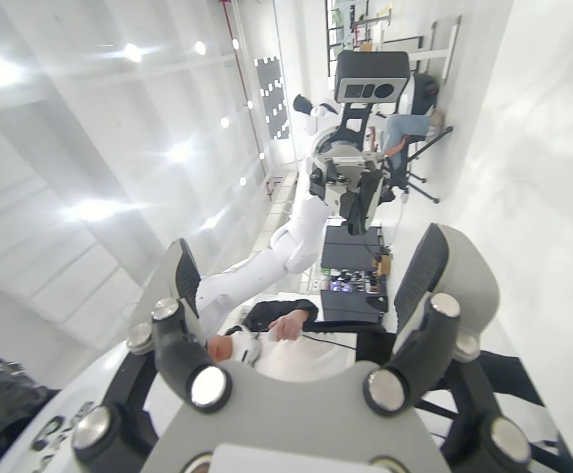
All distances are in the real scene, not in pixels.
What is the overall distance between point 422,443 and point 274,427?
1.23 inches

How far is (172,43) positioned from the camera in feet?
11.431

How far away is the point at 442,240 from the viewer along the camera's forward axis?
0.081m

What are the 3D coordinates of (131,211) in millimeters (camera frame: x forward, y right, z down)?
(3328, -2127, -363)

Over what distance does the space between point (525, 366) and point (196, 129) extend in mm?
4649

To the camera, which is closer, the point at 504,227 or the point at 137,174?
the point at 504,227

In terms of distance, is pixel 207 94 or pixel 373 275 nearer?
pixel 207 94

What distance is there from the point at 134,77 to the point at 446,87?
3.700 metres

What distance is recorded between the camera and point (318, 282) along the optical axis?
5356 millimetres

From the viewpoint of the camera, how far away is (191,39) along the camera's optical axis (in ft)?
12.322

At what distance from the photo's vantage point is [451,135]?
6.156ft

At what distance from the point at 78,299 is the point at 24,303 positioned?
463mm

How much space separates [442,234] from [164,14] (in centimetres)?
493.5

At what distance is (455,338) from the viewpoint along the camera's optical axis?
6.4 cm

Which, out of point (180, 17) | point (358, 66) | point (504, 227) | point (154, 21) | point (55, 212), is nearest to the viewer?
point (358, 66)

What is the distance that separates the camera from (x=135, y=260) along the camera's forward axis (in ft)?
11.643

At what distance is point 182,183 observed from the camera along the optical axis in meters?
3.903

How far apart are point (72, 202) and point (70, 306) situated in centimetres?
122.5

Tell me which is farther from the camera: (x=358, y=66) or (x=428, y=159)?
(x=428, y=159)

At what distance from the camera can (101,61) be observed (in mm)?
2760

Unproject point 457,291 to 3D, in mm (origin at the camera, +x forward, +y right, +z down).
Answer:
(71, 54, 17)

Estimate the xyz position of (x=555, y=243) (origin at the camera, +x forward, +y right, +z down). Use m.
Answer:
(0.216, 0.268, 0.007)

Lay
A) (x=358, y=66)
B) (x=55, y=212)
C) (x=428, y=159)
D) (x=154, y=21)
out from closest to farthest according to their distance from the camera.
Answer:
(x=358, y=66) < (x=428, y=159) < (x=55, y=212) < (x=154, y=21)
